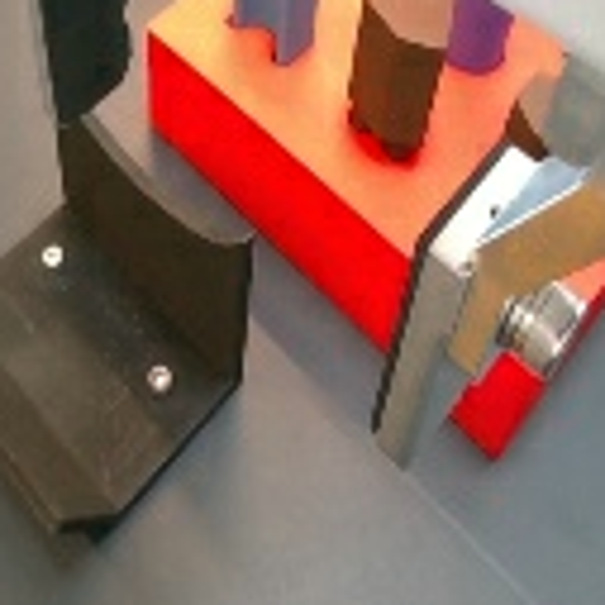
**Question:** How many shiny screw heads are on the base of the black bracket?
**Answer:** There are two.

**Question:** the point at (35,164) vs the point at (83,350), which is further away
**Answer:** The point at (35,164).

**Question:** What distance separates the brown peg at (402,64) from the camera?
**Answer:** Approximately 32.1 centimeters.

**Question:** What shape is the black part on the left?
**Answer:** It's an L-shaped bracket with a flat base and an upright plate that has a curved top edge.

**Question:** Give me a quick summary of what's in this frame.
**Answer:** A wrist-camera view over a grey surface shows a red-orange block with coloured pegs standing in it, a black angled bracket on the left, and metal and tan gripper-like parts on the right.

